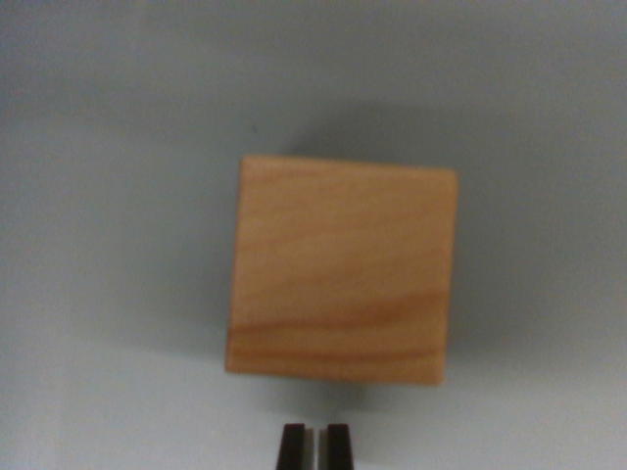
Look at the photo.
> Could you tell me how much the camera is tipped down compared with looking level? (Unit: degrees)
89°
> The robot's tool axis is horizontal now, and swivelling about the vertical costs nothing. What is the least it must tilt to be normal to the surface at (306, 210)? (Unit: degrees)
90°
